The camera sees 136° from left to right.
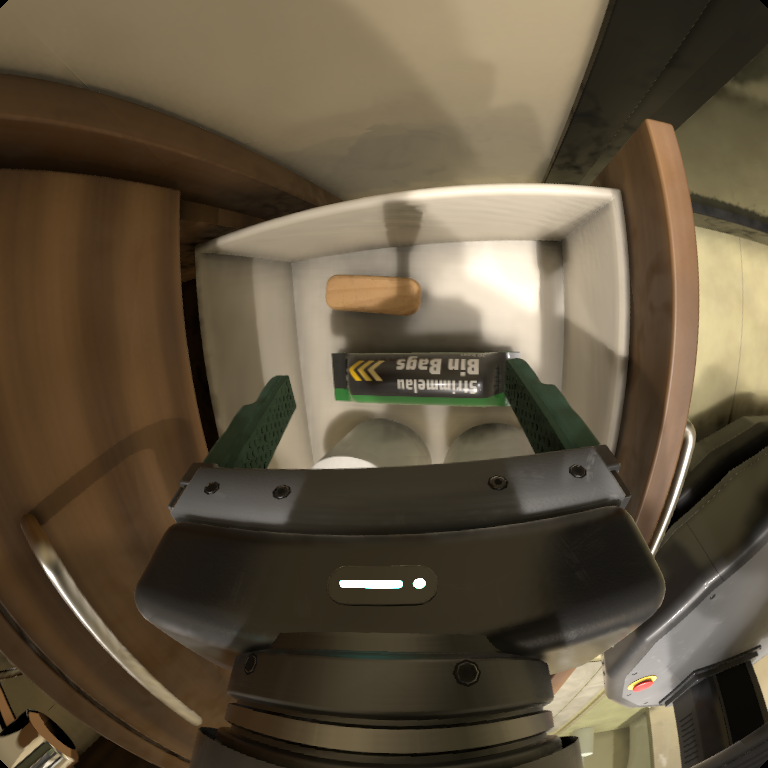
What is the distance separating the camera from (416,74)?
11.2cm

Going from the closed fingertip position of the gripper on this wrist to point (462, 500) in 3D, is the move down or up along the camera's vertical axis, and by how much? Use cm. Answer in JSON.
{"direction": "down", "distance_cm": 2.5}

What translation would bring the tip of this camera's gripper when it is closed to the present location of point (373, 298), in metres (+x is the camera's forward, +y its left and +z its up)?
(0.134, 0.017, 0.080)

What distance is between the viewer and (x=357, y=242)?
10.93 inches

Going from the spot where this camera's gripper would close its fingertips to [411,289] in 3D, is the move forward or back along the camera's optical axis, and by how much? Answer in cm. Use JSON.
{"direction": "forward", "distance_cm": 12.1}

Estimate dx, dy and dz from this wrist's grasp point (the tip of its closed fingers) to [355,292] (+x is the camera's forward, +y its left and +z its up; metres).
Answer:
(0.138, 0.034, 0.088)

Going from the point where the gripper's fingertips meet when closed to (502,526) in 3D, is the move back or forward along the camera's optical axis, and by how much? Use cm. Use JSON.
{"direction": "back", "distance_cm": 10.6}

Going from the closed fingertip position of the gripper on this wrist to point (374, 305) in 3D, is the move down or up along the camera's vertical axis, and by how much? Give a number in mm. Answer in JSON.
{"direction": "up", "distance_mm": 74}

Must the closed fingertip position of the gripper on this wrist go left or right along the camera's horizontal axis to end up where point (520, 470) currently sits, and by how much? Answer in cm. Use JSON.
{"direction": "right", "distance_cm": 2.5}

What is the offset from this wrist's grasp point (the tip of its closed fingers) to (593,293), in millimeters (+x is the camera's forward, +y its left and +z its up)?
(23, -139, 63)

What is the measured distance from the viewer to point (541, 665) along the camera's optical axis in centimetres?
3.4

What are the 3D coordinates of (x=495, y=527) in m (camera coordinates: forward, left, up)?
(0.058, -0.022, -0.029)

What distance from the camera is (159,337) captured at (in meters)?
0.157

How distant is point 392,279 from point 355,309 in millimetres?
47

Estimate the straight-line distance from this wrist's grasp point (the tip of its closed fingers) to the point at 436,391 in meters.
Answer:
0.125

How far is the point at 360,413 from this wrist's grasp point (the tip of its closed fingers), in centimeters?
21.3

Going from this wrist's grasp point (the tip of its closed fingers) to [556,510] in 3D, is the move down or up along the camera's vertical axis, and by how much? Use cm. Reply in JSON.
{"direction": "down", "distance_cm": 2.7}

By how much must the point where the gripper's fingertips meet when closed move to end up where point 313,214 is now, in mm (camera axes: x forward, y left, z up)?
(21, 52, 108)

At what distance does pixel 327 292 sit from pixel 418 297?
9.2 centimetres

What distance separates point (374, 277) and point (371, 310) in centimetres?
3.2
